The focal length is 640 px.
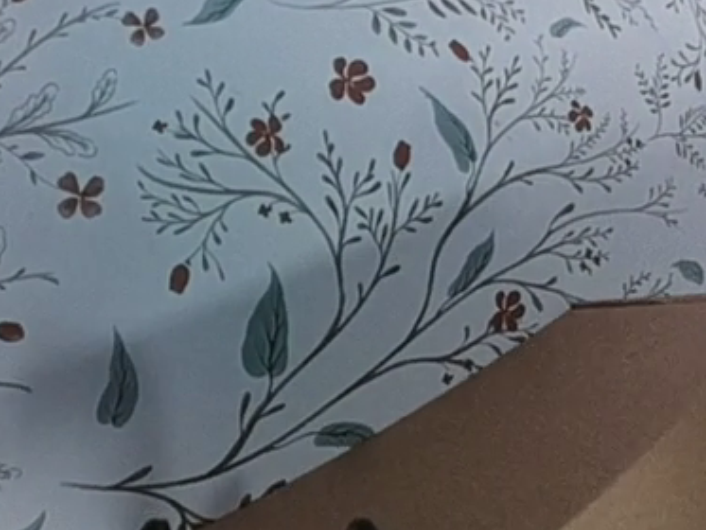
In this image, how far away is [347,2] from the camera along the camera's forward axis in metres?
0.205

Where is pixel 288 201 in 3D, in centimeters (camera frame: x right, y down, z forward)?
(-1.9, -1.9, 19.1)

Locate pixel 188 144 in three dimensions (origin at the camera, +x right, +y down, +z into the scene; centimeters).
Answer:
(-4.7, -3.4, 17.8)

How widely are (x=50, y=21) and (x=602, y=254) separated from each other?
21.7 cm

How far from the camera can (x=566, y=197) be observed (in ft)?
0.792

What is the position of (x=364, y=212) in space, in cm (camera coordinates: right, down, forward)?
(0.4, -1.6, 20.2)

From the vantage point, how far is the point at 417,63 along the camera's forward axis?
0.705 feet

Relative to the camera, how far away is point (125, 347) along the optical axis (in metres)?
0.167

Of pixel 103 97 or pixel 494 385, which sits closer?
pixel 103 97

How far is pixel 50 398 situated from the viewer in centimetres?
15.7

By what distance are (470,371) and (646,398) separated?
74mm

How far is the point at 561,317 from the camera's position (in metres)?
0.234

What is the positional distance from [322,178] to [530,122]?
91mm

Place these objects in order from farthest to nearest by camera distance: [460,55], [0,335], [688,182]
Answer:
[688,182], [460,55], [0,335]

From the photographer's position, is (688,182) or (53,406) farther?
(688,182)

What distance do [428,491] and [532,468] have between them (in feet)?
0.085

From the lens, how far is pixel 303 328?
0.625ft

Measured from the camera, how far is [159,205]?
0.569 ft

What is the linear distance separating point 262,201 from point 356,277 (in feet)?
0.123

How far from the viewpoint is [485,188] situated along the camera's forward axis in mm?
223

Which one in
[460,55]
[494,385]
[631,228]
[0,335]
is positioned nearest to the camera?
[0,335]

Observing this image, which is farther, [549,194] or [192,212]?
[549,194]

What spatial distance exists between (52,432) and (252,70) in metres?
0.121
